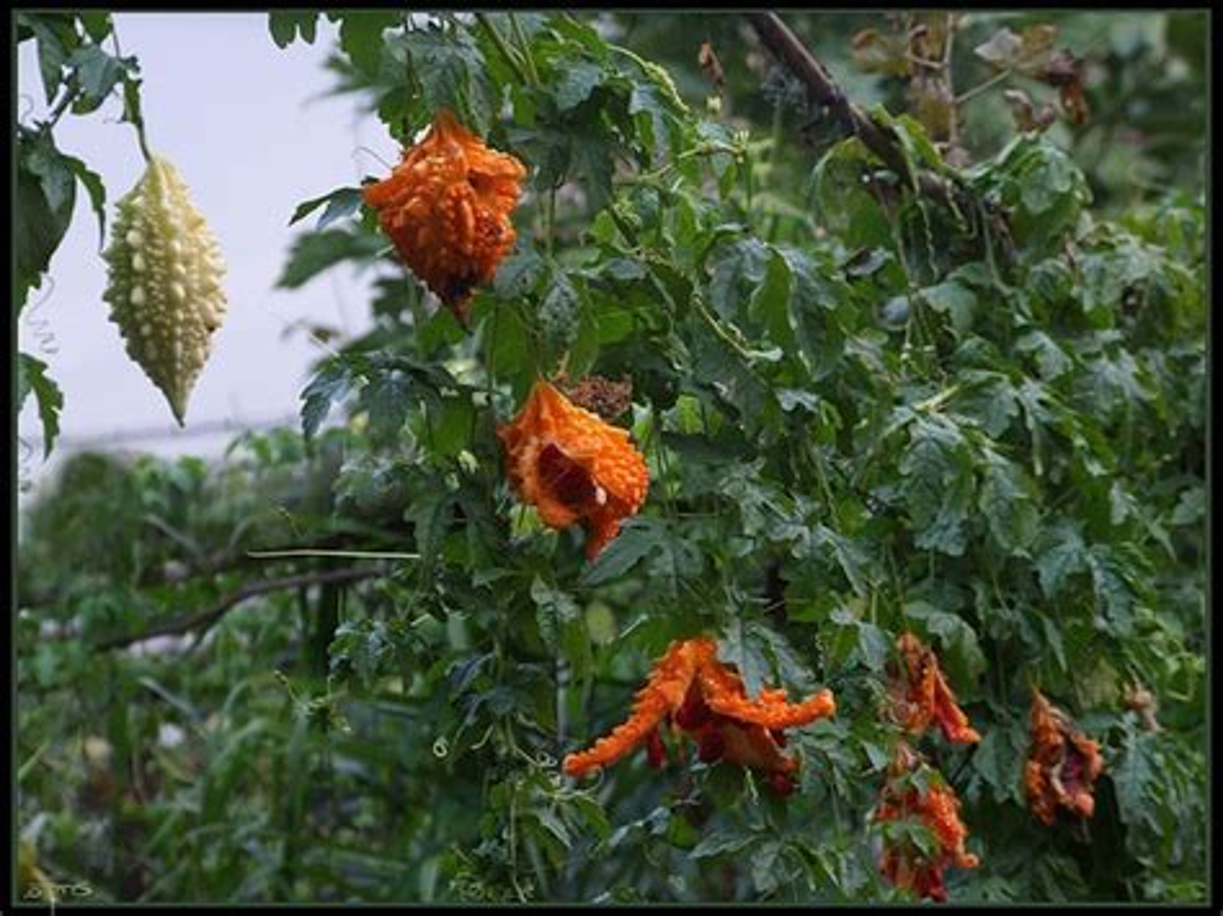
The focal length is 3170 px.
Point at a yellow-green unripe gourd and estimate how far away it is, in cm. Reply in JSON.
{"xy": [166, 282], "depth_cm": 125.8}
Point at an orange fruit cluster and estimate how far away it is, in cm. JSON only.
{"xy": [708, 718], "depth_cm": 128.4}
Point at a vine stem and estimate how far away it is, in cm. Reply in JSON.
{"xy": [132, 109], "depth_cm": 130.1}
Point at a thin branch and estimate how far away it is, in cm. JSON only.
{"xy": [238, 599], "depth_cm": 229.1}
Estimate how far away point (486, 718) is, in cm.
137.0
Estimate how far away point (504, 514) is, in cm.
135.6
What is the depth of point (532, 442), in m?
1.26
